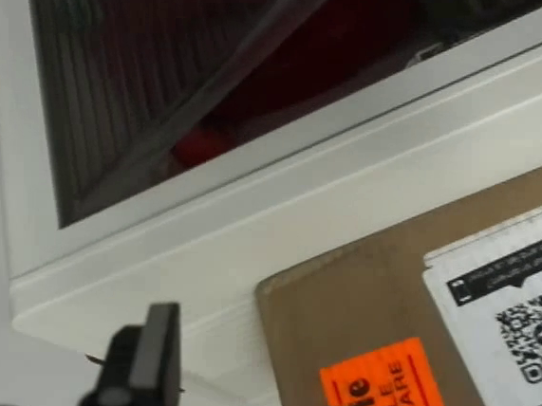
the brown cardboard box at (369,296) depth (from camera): 34 cm
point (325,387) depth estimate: 32 cm
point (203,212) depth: 31 cm
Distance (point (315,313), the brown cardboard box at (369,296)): 3 cm
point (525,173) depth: 34 cm
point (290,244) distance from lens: 33 cm
